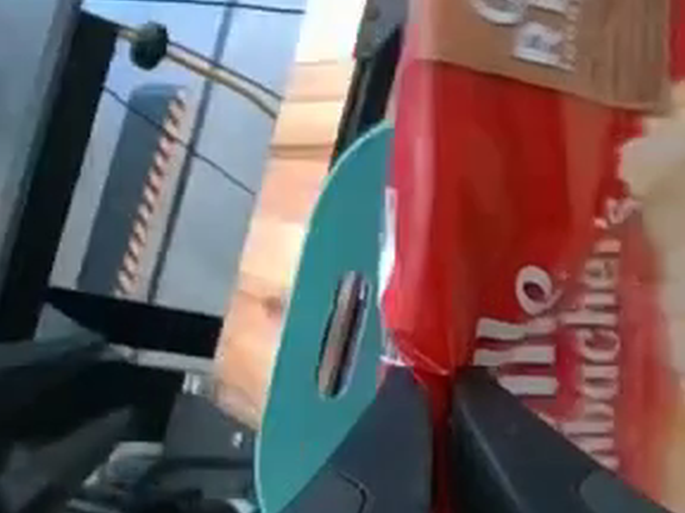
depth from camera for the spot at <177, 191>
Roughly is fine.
Approximately 270 cm.

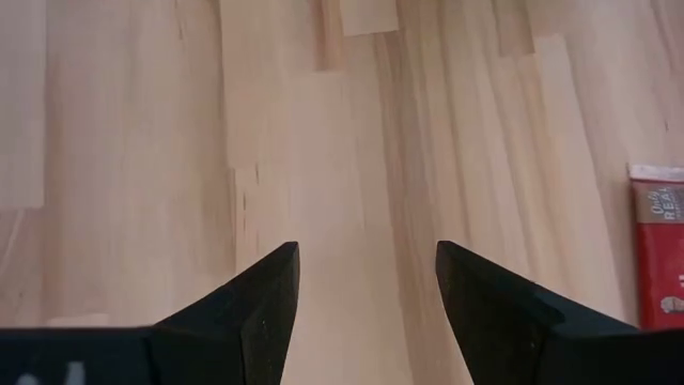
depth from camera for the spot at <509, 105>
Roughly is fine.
Approximately 25 cm.

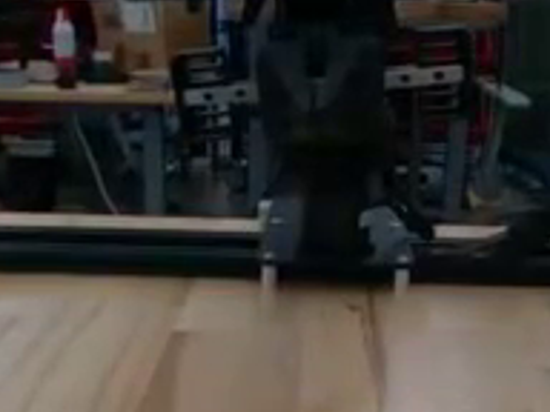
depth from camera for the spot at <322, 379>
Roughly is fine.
Approximately 57 cm.

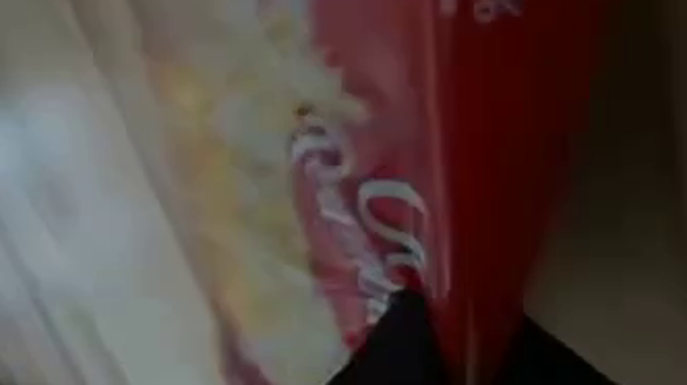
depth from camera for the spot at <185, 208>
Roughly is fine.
Approximately 18 cm.

